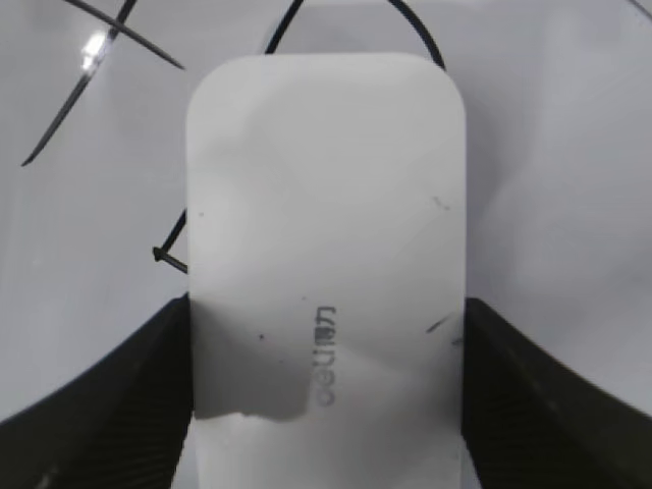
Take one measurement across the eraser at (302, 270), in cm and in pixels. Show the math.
Actual span ≈ 5.9 cm
Endpoints: (189, 270), (465, 270)
Span in the image = 465 − 189 = 276 px
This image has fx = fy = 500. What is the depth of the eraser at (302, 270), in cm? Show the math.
Depth = focal length × actual span ÷ span in the image = 500 × 5.9 ÷ 276 = 10.7 cm
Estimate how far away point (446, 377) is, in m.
0.109
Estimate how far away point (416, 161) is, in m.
0.105
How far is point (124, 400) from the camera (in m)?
0.078
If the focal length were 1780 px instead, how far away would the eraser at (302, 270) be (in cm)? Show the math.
Depth = focal length × actual span ÷ span in the image = 1780 × 5.9 ÷ 276 = 38.1 cm
